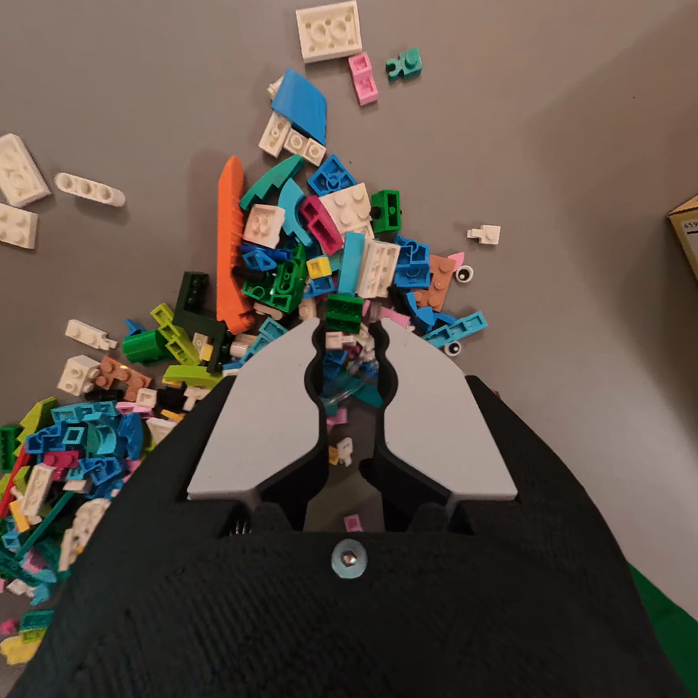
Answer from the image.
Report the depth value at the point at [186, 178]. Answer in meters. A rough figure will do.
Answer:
That's 0.14 m.
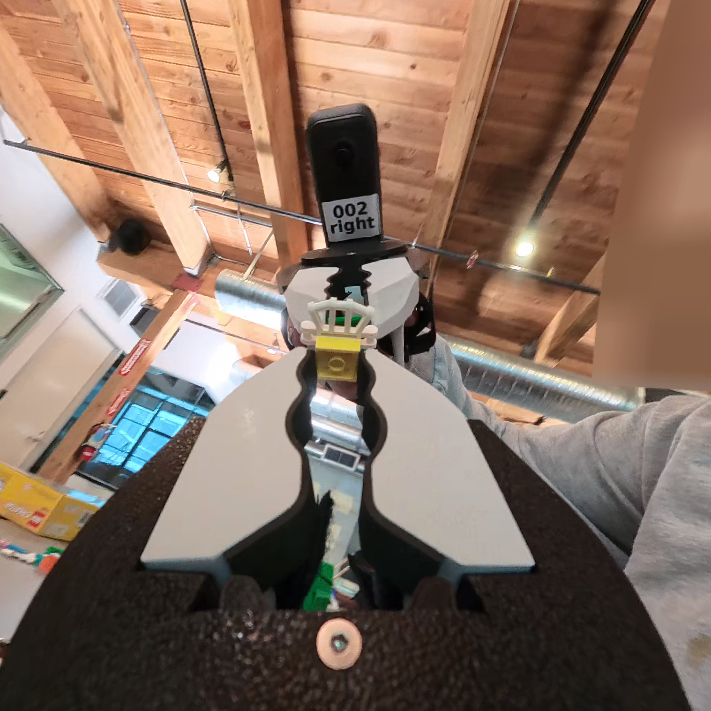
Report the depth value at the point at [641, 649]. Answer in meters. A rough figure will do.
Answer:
That's 0.05 m.
